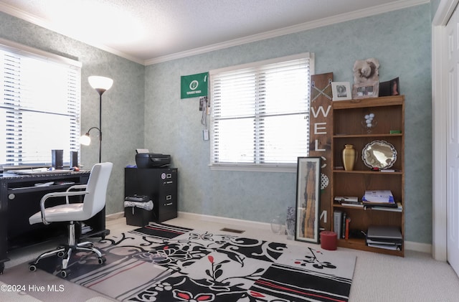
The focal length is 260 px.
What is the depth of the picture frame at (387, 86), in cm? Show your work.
Edge pixels: (378, 86), (399, 86)
True size ≈ 22.1 cm
Size in the image = 399 − 378 = 21 px
Distance from the camera = focal length × true size / size in the image = 260 × 22.1 / 21 = 273.6 cm
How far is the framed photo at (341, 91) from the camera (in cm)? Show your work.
Edge pixels: (331, 91), (351, 91)
True size ≈ 22.8 cm
Size in the image = 351 − 331 = 20 px
Distance from the camera = focal length × true size / size in the image = 260 × 22.8 / 20 = 296.4 cm
